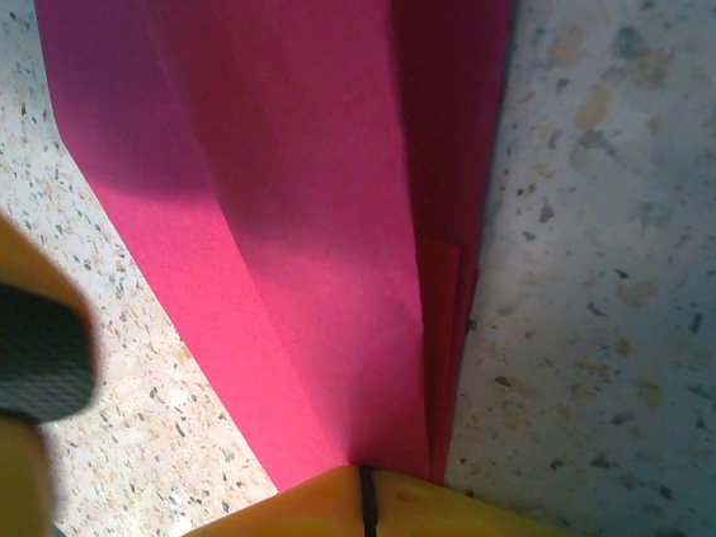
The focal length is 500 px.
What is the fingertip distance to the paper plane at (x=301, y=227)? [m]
About 0.052 m straight-line.
